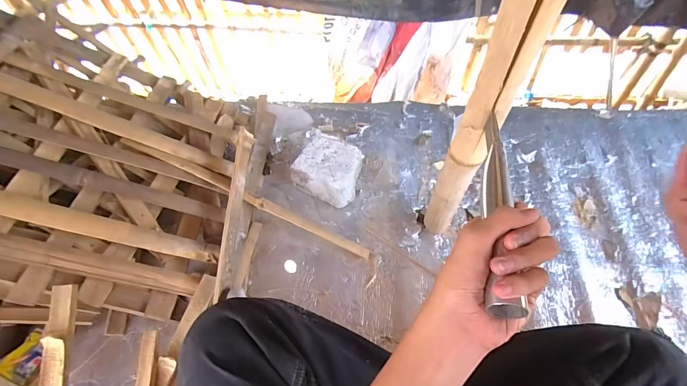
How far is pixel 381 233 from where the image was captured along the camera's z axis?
69.4 centimetres

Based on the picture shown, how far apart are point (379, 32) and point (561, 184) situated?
0.821 metres

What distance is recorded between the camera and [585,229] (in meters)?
0.688

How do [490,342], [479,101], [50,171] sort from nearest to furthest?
[490,342], [479,101], [50,171]

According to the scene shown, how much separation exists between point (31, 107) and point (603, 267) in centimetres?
109.0

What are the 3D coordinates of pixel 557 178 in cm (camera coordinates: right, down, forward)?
(46.7, -3.1, 75.2)

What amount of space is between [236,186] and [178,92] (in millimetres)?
306

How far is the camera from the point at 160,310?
1.820ft

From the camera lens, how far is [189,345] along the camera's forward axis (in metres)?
0.385

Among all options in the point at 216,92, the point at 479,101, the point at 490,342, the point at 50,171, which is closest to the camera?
the point at 490,342

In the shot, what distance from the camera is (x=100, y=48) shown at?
2.495 feet

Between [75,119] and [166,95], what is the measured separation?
0.619 ft

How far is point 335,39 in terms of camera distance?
1.308 m

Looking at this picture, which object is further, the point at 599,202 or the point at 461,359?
the point at 599,202

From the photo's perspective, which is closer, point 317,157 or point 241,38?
point 317,157

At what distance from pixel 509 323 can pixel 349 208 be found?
46.3cm

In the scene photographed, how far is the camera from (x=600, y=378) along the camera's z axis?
398 millimetres

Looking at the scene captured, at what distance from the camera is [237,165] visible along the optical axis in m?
0.651

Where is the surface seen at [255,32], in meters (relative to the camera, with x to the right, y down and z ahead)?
(-0.368, -0.676, 1.447)

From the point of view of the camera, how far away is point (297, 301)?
610 millimetres

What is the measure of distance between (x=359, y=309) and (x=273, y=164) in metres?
0.384

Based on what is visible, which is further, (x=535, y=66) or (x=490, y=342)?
(x=535, y=66)

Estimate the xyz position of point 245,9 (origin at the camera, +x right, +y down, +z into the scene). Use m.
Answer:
(-0.416, -0.781, 1.465)
